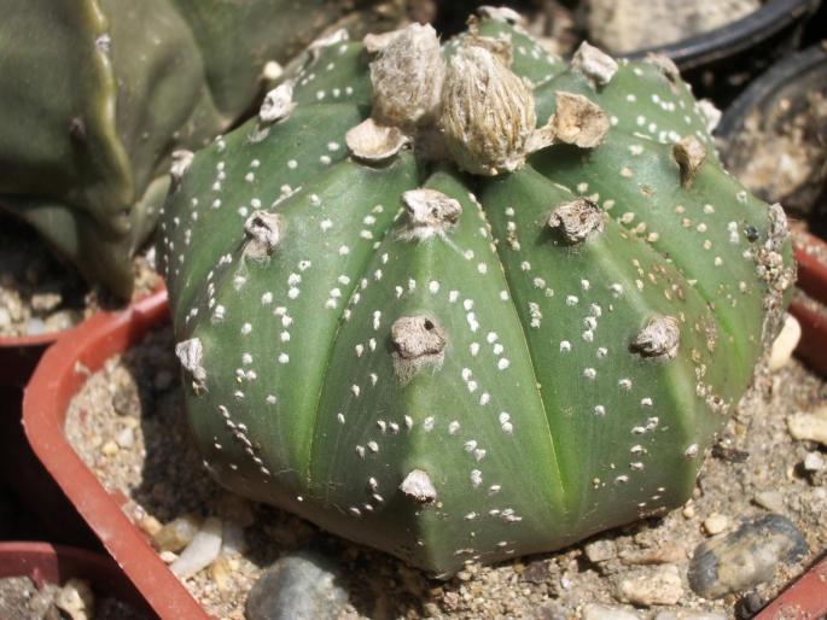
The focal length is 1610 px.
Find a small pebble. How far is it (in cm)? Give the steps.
Pixel: (745, 556)
Edges: (689, 583), (798, 531)
Size in the image = √((798 - 689)² + (583 - 531)²) = 121 px
Actual size ≈ 1.3 cm
Depth = focal length · actual size / size in the image = 1610 · 1.3 / 121 = 17.3 cm
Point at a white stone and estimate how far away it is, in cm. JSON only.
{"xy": [199, 549], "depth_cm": 18.2}
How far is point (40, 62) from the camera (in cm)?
18.7
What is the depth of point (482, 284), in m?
0.155
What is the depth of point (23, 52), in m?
0.188
